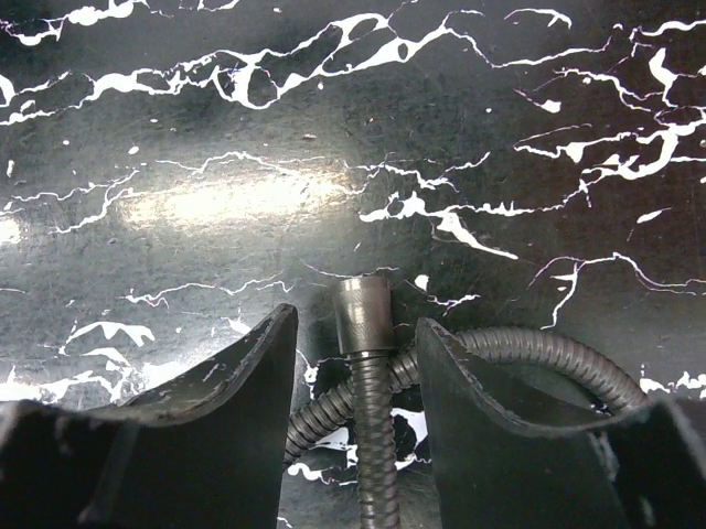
Report the depth value at the surface at [306, 166]. A rough figure will do. Write numbers in words.
eighteen centimetres
Looking at this photo, what's the depth of the hose at [375, 440]? A rough figure will do. Write numbers in words.
fourteen centimetres
Estimate how far from the lens the surface at [149, 195] is. A rough figure will do. Write numbers in words.
eighteen centimetres
